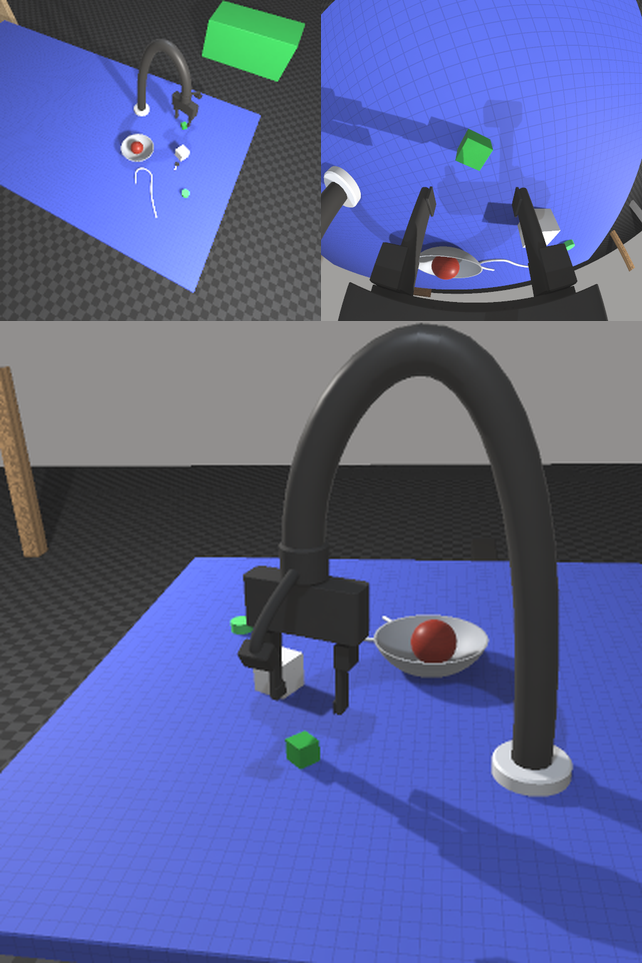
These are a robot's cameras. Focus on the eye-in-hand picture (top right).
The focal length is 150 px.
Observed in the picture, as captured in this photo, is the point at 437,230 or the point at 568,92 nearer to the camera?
the point at 568,92

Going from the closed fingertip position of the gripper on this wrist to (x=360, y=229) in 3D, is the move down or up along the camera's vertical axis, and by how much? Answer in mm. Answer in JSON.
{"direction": "down", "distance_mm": 155}

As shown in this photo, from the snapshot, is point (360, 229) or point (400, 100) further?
point (360, 229)

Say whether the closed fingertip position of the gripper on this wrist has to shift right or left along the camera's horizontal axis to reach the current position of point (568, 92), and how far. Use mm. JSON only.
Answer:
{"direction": "right", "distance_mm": 116}

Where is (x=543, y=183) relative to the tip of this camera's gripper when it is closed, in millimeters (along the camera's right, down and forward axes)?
(103, 2, 87)

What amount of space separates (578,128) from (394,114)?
241mm

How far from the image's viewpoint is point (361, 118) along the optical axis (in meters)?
0.16

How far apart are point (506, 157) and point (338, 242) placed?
73.2 cm

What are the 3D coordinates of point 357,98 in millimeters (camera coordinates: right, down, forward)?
(-160, -82, 141)

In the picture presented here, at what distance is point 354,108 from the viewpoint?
147 mm

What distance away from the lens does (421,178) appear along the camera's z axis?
8.21 inches

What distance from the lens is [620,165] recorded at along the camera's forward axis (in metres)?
0.22

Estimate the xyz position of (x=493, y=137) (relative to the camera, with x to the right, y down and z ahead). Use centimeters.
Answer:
(1.5, -2.8, 18.3)

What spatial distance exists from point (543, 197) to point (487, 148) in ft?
0.50

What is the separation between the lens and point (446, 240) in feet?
0.97

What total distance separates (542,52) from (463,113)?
0.382 ft

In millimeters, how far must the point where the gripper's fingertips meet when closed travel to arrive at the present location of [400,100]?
136

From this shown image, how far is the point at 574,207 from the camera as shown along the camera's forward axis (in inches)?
10.48

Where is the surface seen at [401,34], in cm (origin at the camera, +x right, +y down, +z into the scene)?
(-8.6, -14.0, 11.2)

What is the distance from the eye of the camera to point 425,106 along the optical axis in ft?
0.52

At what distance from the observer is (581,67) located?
138mm

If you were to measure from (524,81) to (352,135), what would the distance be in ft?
0.80

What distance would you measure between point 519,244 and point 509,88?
1.081 feet

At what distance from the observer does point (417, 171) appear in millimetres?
202

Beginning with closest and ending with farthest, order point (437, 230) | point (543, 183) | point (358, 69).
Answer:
point (358, 69) → point (543, 183) → point (437, 230)

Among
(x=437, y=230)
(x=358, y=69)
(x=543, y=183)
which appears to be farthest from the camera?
(x=437, y=230)
